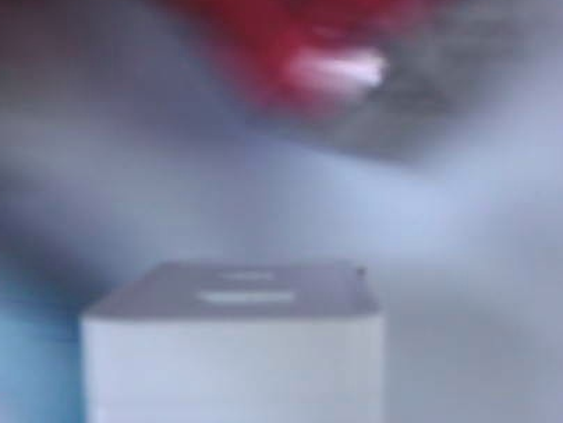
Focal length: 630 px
real distance the point at [106, 69] to the point at [88, 151] = 2.3 centimetres
nearest to cam (the point at [409, 130]|the point at [2, 197]) = The point at [409, 130]
the point at [106, 69] depth (from camera) = 18.0 centimetres
the point at [88, 151] distance to camera = 18.4 centimetres
the point at [160, 30] z-depth = 17.3 centimetres
camera range to the point at [503, 312] = 14.4 centimetres
camera-to-point at [396, 395] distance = 15.5 centimetres
